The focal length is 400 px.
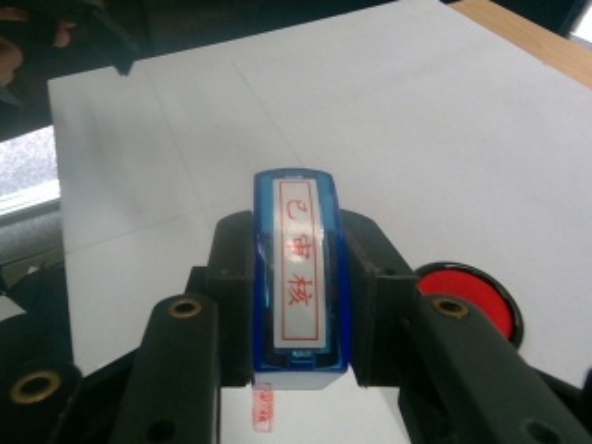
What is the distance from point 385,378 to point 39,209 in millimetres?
1416

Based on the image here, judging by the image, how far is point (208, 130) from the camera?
1.221 ft

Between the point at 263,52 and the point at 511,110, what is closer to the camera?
the point at 511,110

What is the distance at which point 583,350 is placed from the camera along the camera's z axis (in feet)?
0.813

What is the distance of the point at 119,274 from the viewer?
10.69 inches

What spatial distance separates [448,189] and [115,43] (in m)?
0.271

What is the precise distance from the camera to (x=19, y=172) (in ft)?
4.284

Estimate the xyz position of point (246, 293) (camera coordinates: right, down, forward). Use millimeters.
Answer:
(-9, 13, 76)

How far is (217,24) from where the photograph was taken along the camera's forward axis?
1124 millimetres

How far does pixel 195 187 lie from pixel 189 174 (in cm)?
1.7

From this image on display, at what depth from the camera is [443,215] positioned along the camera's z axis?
1.023 feet

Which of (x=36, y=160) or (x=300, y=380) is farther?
(x=36, y=160)

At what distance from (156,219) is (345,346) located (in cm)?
25.0

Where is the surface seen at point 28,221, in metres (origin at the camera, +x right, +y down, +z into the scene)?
(-0.845, -0.003, 1.190)

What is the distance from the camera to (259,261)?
8.8 centimetres

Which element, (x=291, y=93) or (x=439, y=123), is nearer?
(x=439, y=123)

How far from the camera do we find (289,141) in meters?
0.363
